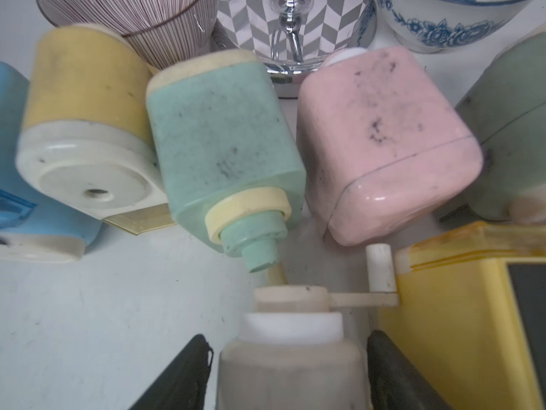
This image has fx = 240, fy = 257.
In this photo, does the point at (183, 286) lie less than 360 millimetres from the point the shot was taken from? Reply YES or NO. YES
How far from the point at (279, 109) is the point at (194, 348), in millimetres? That's roughly 91 millimetres.
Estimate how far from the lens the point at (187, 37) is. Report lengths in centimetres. Roughly 15.1 centimetres.
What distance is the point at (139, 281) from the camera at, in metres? Looks like 0.148 metres.
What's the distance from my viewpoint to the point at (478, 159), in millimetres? Somewhere near 90 millimetres.
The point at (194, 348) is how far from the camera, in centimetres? Estimated at 8.7 centimetres.
